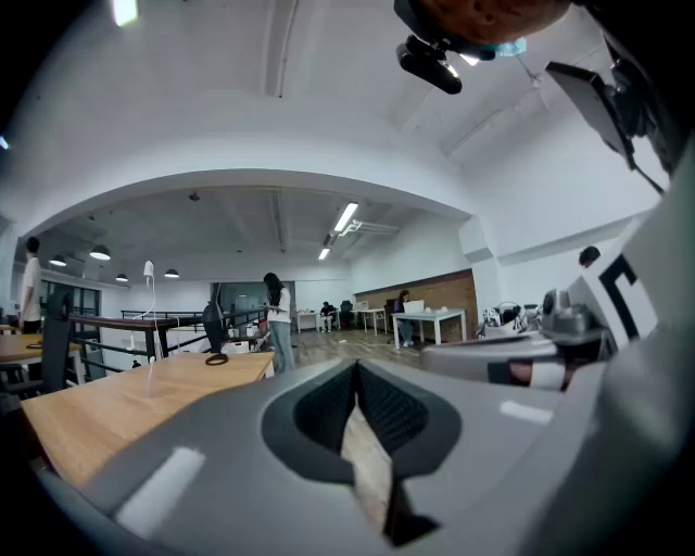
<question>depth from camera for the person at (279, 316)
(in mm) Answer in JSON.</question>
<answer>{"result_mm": 2080}</answer>
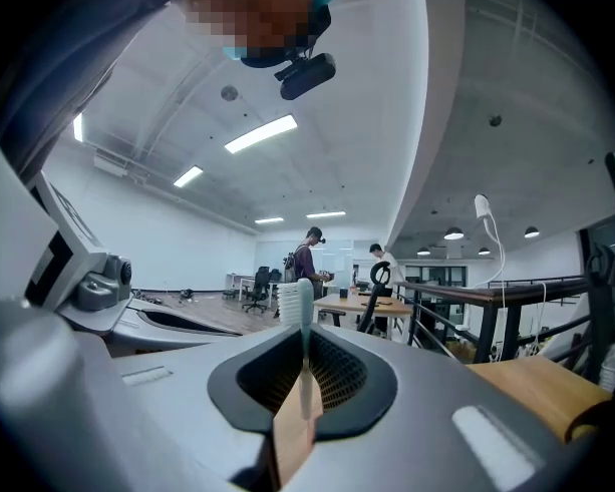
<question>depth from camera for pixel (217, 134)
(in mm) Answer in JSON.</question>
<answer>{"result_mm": 2446}</answer>
